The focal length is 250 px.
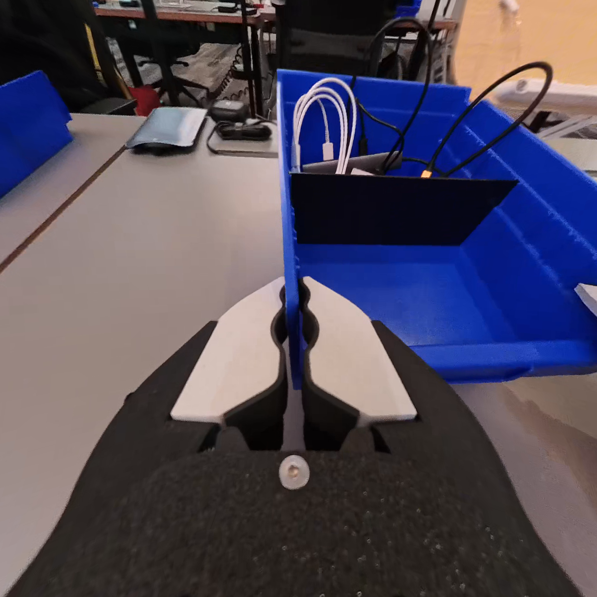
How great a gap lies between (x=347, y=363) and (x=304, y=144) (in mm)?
300

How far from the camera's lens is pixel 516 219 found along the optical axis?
0.21 m

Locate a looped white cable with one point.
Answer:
[326,106]

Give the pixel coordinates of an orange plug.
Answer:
[426, 174]

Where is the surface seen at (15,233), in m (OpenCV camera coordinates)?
(-0.351, -0.080, 0.310)

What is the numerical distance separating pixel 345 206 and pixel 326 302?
143 millimetres

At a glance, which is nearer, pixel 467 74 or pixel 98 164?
pixel 467 74

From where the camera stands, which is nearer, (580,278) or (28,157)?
(580,278)

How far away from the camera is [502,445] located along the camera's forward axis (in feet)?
0.61

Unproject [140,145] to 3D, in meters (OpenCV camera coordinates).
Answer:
(-0.266, -0.257, 0.420)

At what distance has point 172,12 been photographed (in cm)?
156.3

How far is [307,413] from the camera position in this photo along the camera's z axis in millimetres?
76

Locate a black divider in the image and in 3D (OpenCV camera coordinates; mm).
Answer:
(387, 210), at (80, -79, 224)

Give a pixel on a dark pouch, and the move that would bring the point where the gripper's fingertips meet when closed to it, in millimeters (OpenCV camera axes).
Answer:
[168, 129], offset (-238, -301, 318)

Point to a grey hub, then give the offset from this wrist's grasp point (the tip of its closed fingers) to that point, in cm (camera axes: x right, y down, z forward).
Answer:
[355, 163], offset (6.6, -14.3, 14.0)

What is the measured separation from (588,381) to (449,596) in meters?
0.30

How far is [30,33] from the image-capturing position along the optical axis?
2.047 feet

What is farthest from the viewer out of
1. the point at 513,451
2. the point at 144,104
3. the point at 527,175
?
the point at 144,104

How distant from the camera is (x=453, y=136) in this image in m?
0.29

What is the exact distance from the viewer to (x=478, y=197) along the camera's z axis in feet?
0.72

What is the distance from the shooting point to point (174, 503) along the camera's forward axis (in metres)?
0.04

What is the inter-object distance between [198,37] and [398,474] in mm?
2573

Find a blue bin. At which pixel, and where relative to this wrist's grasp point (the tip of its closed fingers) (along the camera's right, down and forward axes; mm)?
(484,358), offset (107, 44, -1)
